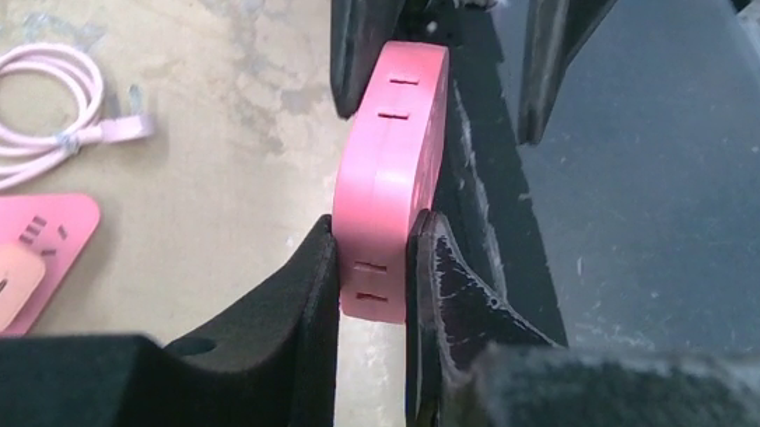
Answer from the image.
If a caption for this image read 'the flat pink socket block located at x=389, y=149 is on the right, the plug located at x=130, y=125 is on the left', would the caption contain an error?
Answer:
no
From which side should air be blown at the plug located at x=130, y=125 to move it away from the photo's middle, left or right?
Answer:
right
